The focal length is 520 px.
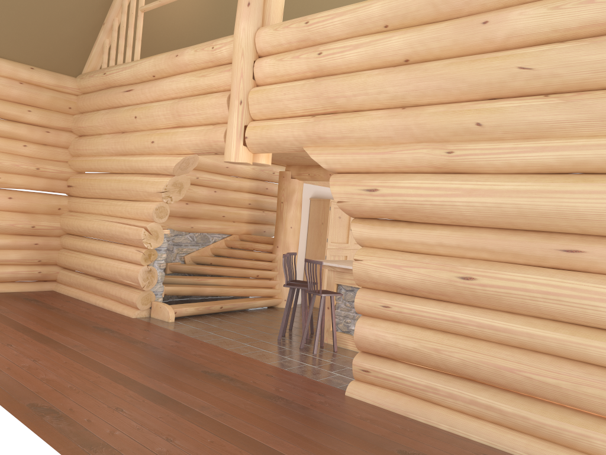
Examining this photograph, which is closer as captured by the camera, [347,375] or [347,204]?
[347,204]

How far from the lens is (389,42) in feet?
19.1

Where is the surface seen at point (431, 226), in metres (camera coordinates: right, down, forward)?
(1.33, -0.02, 5.46)

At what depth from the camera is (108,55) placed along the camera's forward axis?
34.3ft

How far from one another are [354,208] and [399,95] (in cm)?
132

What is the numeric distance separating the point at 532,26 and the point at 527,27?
0.16 ft

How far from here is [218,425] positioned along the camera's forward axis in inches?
182

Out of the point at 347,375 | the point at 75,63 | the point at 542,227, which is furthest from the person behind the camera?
the point at 75,63

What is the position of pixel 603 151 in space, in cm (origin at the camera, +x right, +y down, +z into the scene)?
(247, -62, 431)

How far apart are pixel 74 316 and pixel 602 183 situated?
7.66 m

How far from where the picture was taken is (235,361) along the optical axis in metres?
6.72

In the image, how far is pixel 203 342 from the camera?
7.53 m

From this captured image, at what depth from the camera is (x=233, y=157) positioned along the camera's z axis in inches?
286

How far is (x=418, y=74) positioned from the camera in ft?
17.9

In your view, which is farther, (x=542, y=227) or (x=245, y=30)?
(x=245, y=30)

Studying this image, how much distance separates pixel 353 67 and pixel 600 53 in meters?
2.69

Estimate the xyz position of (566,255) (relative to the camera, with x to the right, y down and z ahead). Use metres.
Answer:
(2.26, 0.24, 4.51)

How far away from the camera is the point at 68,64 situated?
10.5 m

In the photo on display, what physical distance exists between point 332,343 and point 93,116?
249 inches

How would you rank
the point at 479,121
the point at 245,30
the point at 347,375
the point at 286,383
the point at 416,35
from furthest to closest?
the point at 245,30, the point at 347,375, the point at 286,383, the point at 416,35, the point at 479,121

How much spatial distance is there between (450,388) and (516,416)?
2.12 feet

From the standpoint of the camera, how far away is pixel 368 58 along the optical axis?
19.8 feet

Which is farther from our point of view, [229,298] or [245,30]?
[229,298]
